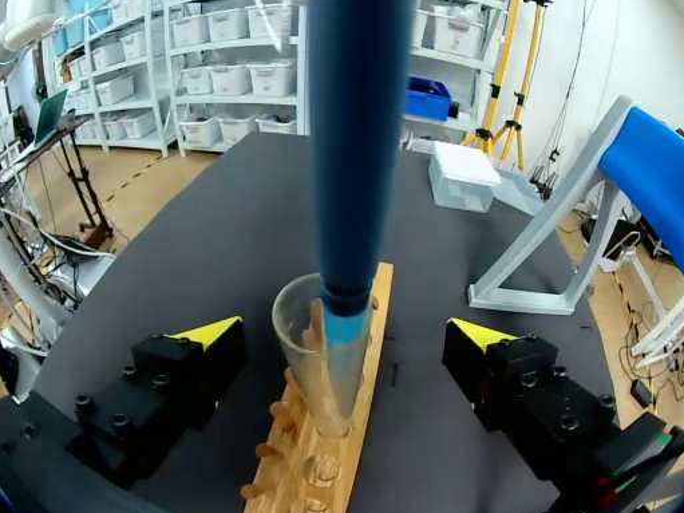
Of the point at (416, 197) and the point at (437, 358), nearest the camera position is the point at (437, 358).
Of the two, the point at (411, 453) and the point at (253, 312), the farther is the point at (253, 312).
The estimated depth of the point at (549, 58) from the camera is 130.9 cm.
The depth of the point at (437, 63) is 167.2 cm.
